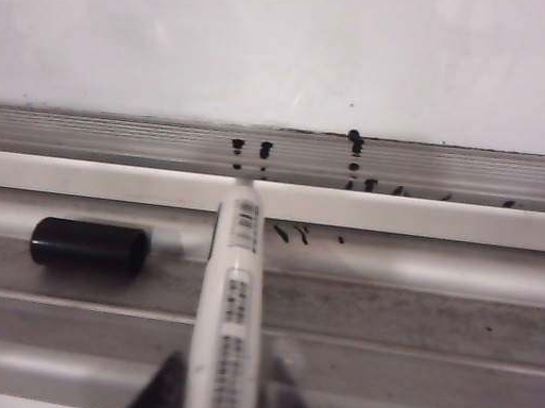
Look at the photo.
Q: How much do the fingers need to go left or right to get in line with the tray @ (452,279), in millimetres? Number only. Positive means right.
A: 65
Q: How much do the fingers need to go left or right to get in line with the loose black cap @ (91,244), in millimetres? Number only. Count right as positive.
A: -43
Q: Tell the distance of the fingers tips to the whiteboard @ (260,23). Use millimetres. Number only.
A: 90
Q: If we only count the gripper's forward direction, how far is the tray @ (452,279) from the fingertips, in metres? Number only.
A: 0.037
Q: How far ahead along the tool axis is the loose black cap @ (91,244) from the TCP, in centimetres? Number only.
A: 4.2
